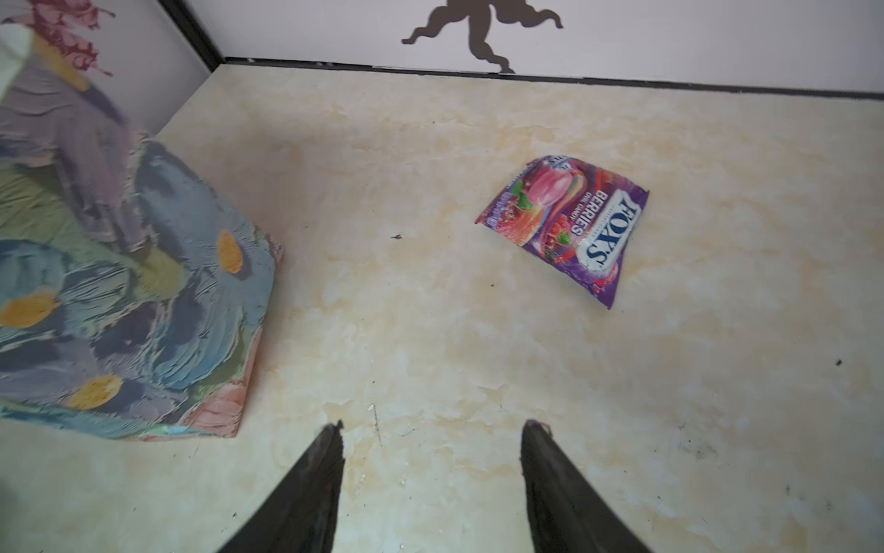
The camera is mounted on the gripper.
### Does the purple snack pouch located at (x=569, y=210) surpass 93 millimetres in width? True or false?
True

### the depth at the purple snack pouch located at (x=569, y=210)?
~31.4 centimetres

